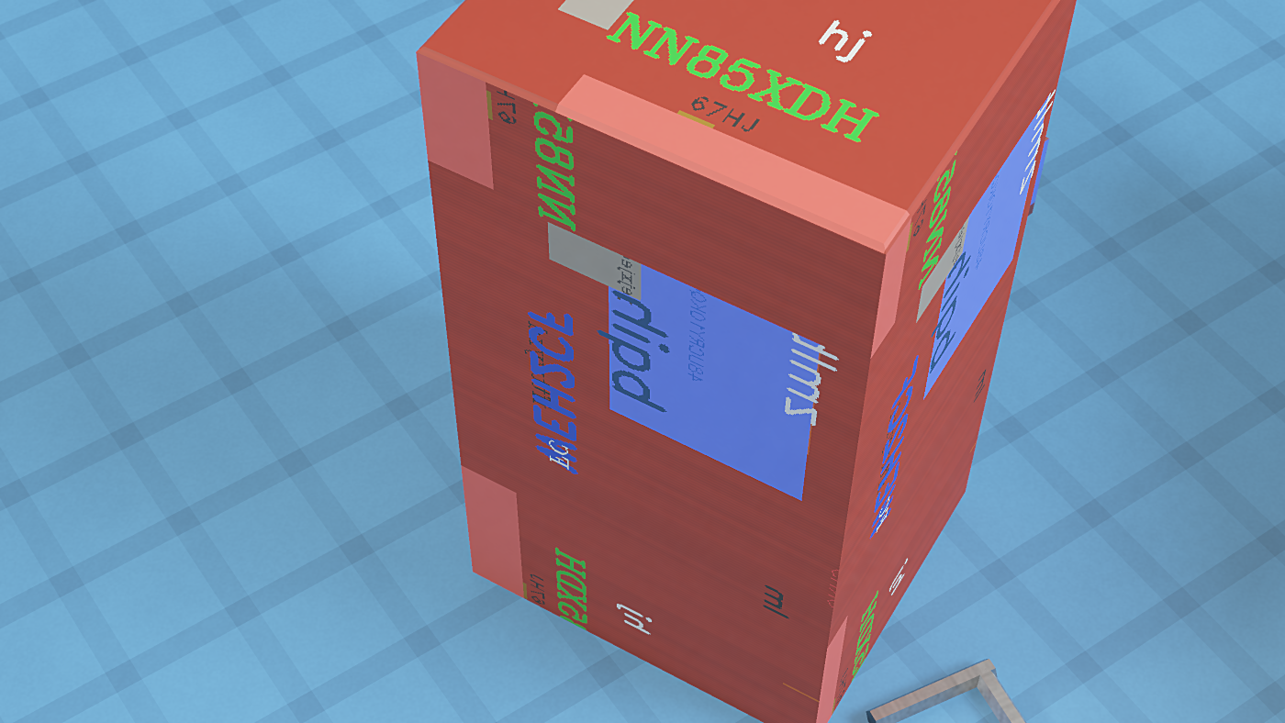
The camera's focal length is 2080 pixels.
1. Which is more close to camera, point x=699, y=80 or point x=445, y=1?
Point x=699, y=80.
2. Which is more close to camera, point x=730, y=65 or point x=822, y=682?
Point x=730, y=65.
3. Which is more close to camera, point x=1000, y=138 or point x=1177, y=1?
Point x=1000, y=138.
4. what is distance of point x=566, y=38 to the camera
27.9 centimeters.
5. What is the distance between point x=699, y=80 and point x=445, y=1, measured point to point?
21.3 centimeters.
6. what is distance between point x=1177, y=1 and point x=730, y=65
23.4 centimeters.
